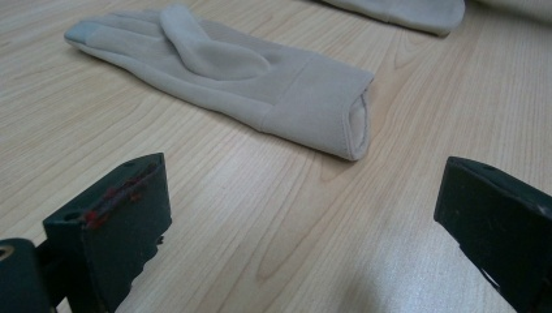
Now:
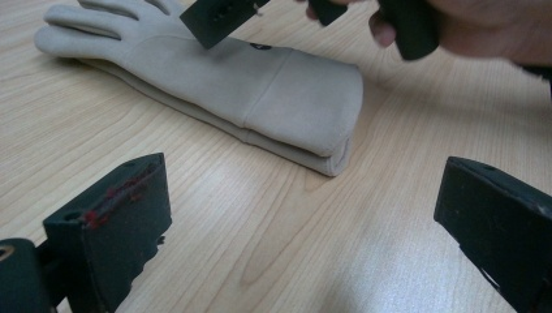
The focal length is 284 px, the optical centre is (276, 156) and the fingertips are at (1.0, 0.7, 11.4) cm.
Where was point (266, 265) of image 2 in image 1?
[282, 258]
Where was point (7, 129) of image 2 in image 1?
[21, 126]
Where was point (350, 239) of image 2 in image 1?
[371, 230]
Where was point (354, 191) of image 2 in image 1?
[374, 179]
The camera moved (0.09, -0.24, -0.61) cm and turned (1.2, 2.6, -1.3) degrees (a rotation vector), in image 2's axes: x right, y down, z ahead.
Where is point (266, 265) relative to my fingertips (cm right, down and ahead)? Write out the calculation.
Match in image 1: (282, 258)
Lens distortion: small
Corrected for the turn = (282, 258) rotated by (-1.2, -2.6, 1.3) degrees = (267, 265)
Disparity in x = 267 − 266 = 1 px, too small to triangulate
Depth ≈ 12.7 cm
Right of the camera = (x − centre x) × depth / focal length = (266 − 276) × 12.7 / 284 = -0.4 cm
Down from the camera = (y − centre y) × depth / focal length = (265 − 156) × 12.7 / 284 = 4.9 cm
From the fingertips = (right, down, depth) − fingertips = (-0.4, 4.9, 12.7) − (1.0, 0.7, 11.4) = (-1.4, 4.2, 1.3) cm
Is that point where the fingertips would close? no
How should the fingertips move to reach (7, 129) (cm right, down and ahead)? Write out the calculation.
Match in image 1: (21, 126)
Lens distortion: small
Corrected for the turn = (21, 126) rotated by (-1.2, -2.6, 1.3) degrees = (-2, 125)
Disparity in x = -2 − 7 = -9 px, too small to triangulate
Depth ≈ 17.1 cm
Right of the camera ≈ -16.4 cm
Down from the camera ≈ -1.6 cm
From the fingertips = (right, down, depth) − fingertips = (-16.4, -1.6, 17.1) − (1.0, 0.7, 11.4) = (-17.4, -2.3, 5.7) cm
Is that point where the fingertips would close? no
